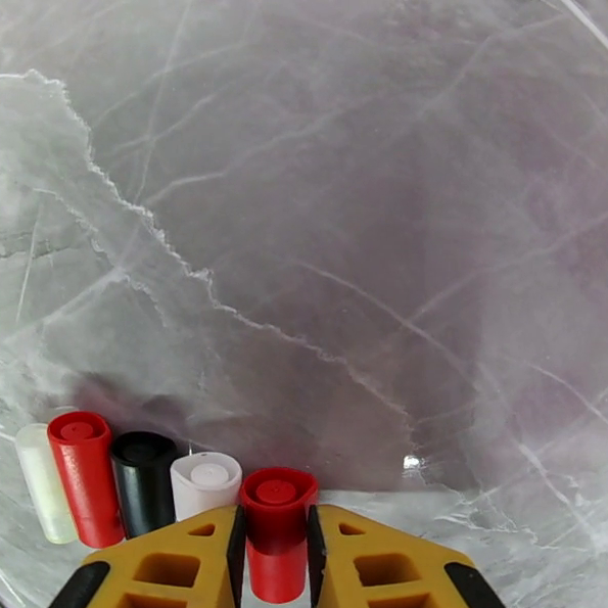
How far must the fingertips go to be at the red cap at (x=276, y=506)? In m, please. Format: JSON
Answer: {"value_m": 0.008}
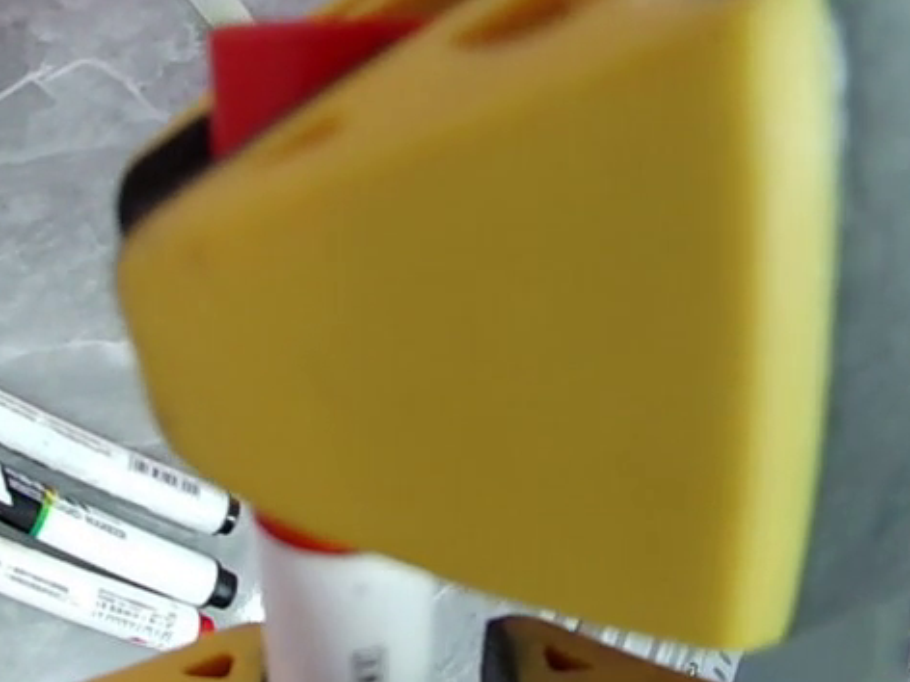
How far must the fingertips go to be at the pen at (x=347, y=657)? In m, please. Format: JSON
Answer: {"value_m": 0.028}
